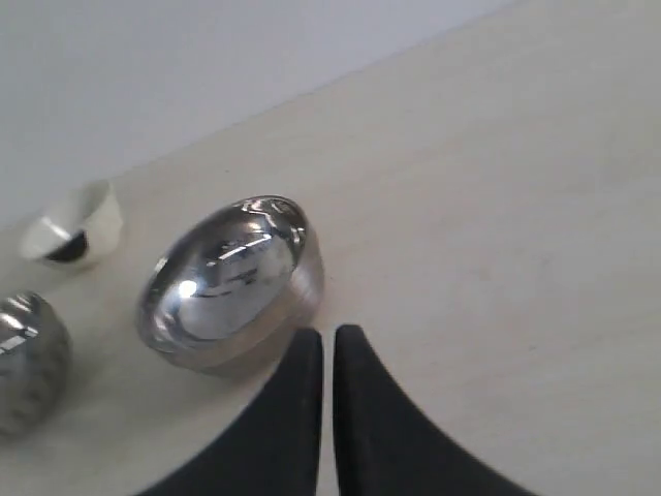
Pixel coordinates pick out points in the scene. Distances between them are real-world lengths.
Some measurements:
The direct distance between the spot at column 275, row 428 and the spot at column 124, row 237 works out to 58.2 centimeters.
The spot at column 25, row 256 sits 56.7 centimeters from the camera.
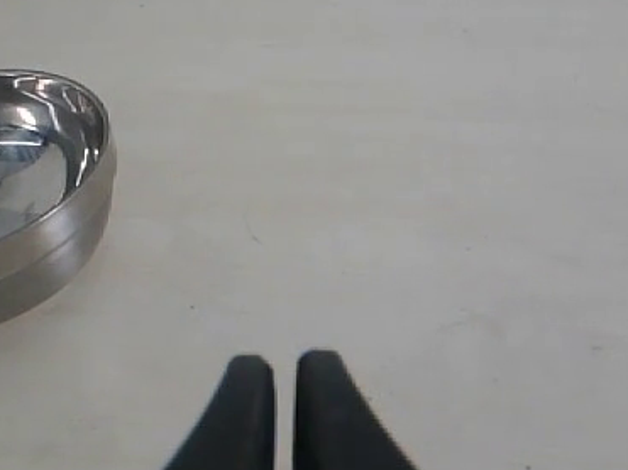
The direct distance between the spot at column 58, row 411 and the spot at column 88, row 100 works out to 13.5 centimeters.
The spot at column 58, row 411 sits 32.4 centimeters from the camera.
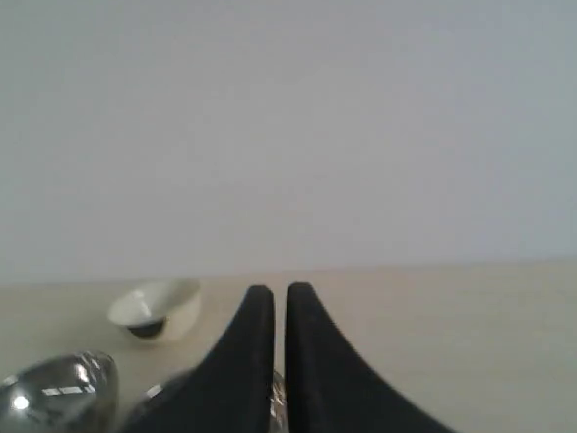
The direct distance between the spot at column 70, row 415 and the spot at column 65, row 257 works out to 44.2 centimeters.
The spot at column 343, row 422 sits 6.6 centimeters from the camera.
